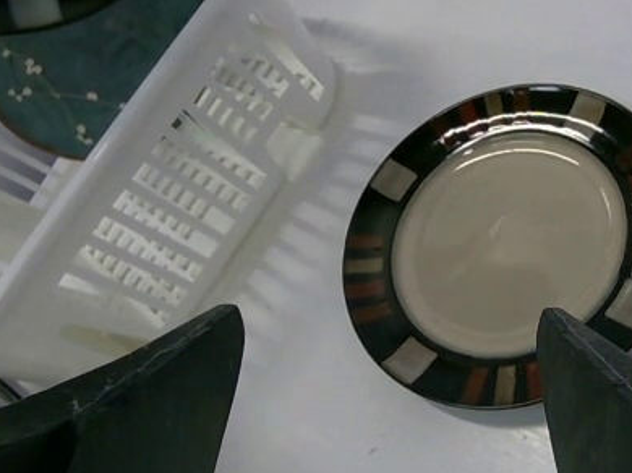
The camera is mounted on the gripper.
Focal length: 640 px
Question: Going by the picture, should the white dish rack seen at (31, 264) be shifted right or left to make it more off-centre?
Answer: Left.

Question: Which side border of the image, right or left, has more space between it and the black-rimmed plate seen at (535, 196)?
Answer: Left.

